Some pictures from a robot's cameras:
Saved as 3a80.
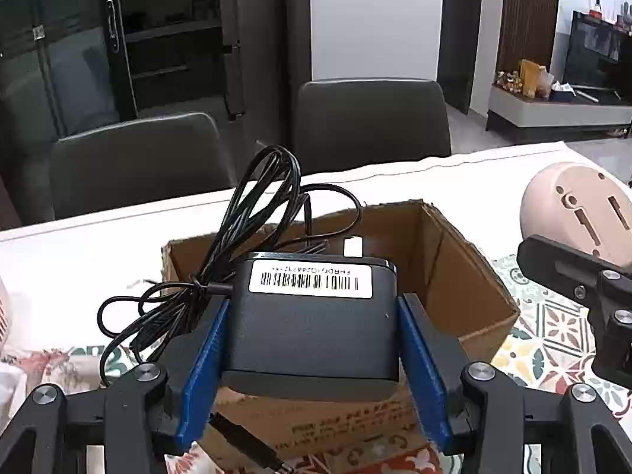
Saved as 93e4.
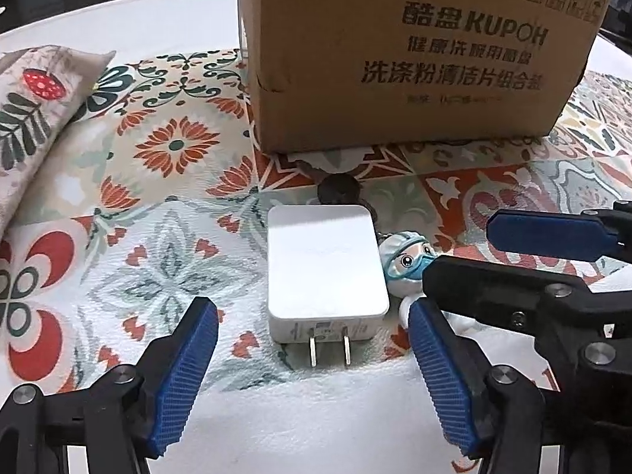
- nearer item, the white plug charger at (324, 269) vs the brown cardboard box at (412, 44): the white plug charger
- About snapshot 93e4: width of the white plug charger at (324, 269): 1.7 inches
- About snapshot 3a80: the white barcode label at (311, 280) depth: 4.2 inches
